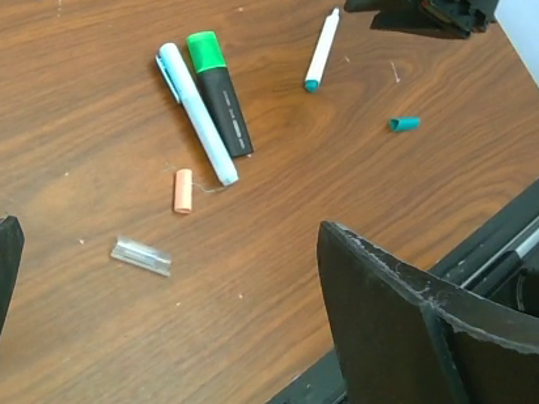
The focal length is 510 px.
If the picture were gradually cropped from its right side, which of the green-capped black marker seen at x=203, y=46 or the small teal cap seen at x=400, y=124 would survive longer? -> the green-capped black marker
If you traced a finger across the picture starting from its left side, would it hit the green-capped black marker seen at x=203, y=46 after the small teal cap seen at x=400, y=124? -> no
